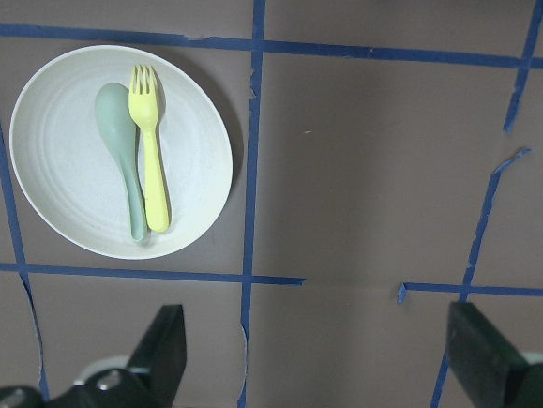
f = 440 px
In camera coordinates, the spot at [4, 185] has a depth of 43.9 centimetres.
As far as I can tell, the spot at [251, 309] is 48.9 centimetres from the camera.
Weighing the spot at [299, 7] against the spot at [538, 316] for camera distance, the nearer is the spot at [299, 7].
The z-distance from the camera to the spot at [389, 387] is 53.0 centimetres.
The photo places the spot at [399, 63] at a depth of 38.9 centimetres.
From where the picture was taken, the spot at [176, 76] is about 38.1 centimetres away.
